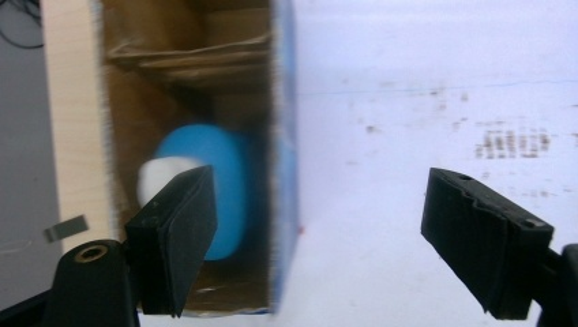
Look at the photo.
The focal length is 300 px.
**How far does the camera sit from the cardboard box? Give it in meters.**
The range from the camera to the cardboard box is 0.199 metres.

